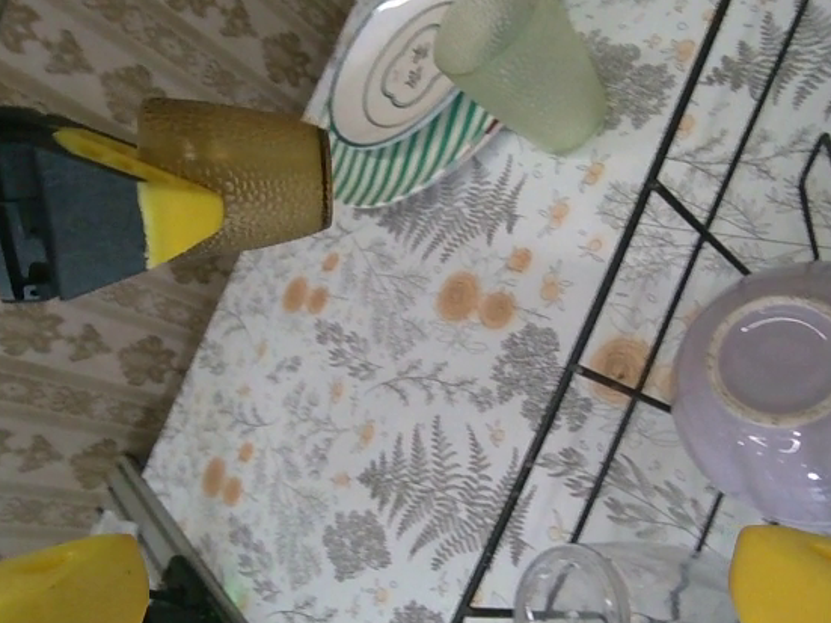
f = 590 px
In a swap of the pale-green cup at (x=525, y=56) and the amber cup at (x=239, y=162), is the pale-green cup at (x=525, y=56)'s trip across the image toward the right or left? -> left
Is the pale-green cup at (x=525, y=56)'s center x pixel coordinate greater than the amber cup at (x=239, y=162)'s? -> yes
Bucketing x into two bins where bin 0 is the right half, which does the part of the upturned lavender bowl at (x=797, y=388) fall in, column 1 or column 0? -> column 0
